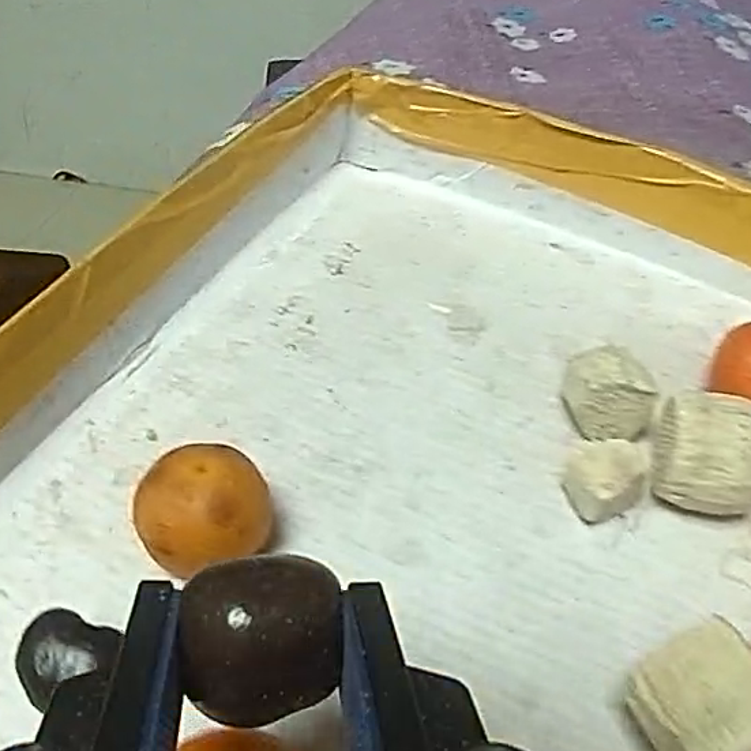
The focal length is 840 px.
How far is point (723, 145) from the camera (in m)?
0.355
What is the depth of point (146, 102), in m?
1.601
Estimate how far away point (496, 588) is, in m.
0.188
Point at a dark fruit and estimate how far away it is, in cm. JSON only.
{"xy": [256, 656], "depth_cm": 10.3}
